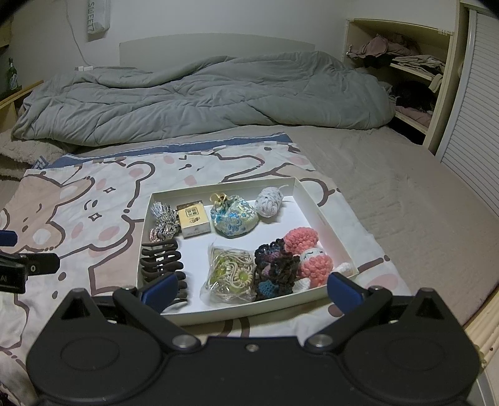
Q: Kindly provide the distance between the tray seen at (321,215) and the small box seen at (193,219).
Options: 9 in | 17 in | 32 in
A: 9 in
Q: What's the minimum gripper opening that fits around the small box?
Options: 7 in | 2 in | 4 in
A: 2 in
Q: Quick one: depth of the pouch?
Options: 17 in | 9 in | 30 in | 5 in
A: 17 in
